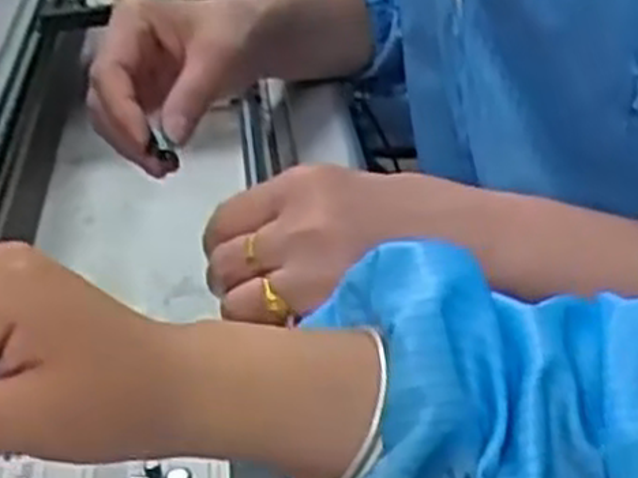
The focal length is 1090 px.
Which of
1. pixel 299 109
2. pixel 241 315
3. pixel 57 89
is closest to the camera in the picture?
pixel 241 315

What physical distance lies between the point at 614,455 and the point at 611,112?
0.231m

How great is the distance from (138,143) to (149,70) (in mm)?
73

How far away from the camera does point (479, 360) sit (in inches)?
13.30

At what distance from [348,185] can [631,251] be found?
0.415 feet

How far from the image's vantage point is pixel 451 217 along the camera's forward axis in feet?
1.540

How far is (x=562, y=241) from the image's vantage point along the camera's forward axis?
1.560 ft

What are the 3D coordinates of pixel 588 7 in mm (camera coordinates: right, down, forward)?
(121, -103, 494)

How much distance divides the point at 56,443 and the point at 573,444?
0.155 m

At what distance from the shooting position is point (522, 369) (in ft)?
1.094

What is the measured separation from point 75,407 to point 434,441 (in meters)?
0.102

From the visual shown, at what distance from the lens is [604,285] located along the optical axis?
1.550ft

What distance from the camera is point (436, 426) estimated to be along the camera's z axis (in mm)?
311

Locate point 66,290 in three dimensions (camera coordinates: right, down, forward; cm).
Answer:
(-7.0, 1.4, 30.4)

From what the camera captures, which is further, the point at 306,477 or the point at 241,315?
the point at 241,315

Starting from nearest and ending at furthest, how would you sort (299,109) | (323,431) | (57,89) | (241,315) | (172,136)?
1. (323,431)
2. (241,315)
3. (172,136)
4. (299,109)
5. (57,89)

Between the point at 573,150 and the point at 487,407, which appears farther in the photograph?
the point at 573,150

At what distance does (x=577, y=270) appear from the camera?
475mm

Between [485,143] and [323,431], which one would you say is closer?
[323,431]

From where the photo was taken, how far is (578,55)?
50.5 centimetres

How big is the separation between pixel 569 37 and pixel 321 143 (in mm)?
200

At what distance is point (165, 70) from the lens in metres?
0.591

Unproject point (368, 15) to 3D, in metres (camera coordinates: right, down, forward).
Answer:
(0.033, -0.147, 0.728)
